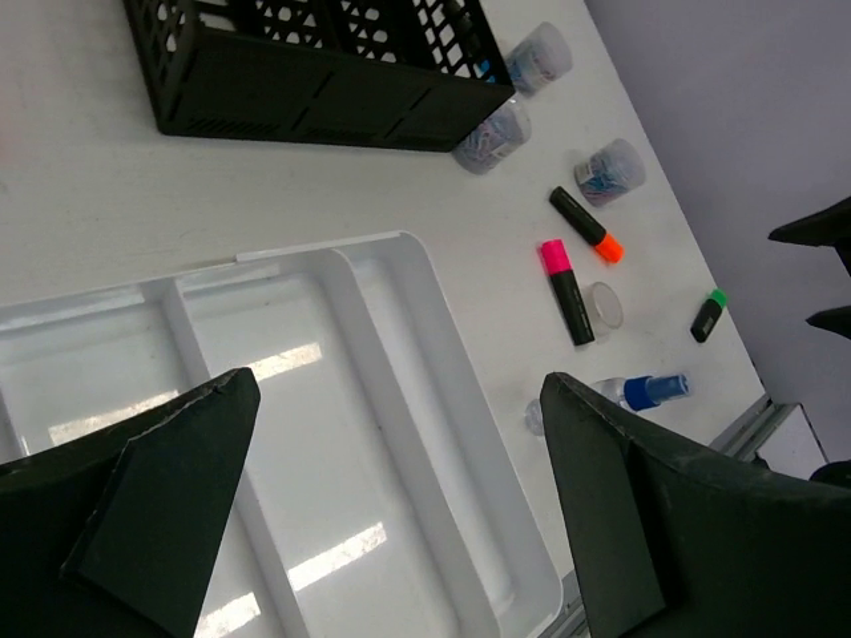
Operator: Are my fingertips within 50 centimetres of the small bottle at 642,392?
Robot: yes
Operator: tcp to the tray at 382,521 along the approach axis, how far
Report lengths in centimeters. Just the number.
Robot: 2.7
Operator: How far is the tray at 382,521 displaced sideways from the gripper fingers (centimeters)?
Robot: left 1.5
